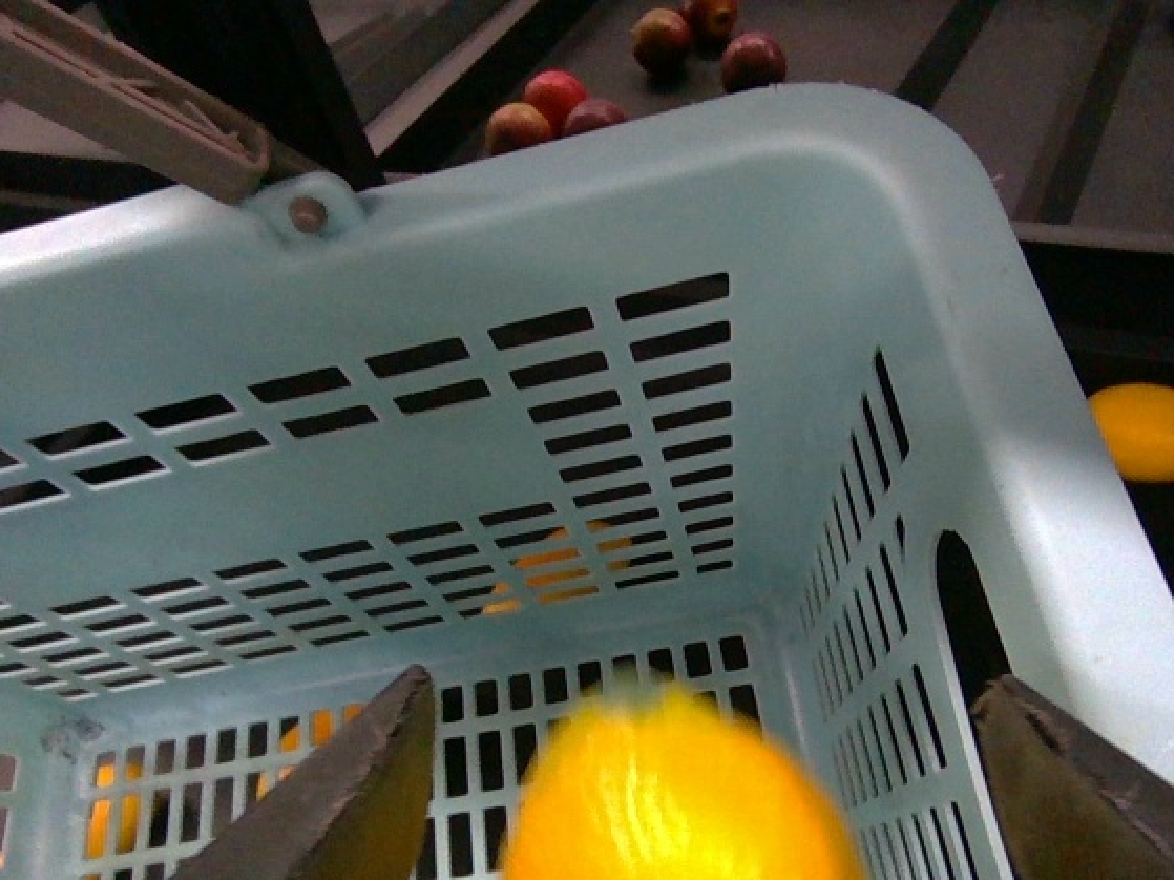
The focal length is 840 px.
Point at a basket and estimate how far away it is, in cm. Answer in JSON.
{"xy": [694, 393], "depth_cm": 21.5}
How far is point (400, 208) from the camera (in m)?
0.165
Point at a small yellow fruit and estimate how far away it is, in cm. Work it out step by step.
Location: (1151, 425)
Edges: (1140, 383), (1172, 479)
Size in pixels = sqrt((1172 - 1140)^2 + (479 - 383)^2) = 101 px
Actual size ≈ 6.8 cm
Depth = focal length * actual size / size in pixels = 840 * 6.8 / 101 = 56.6 cm
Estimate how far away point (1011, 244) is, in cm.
14.4
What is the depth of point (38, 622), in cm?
27.2
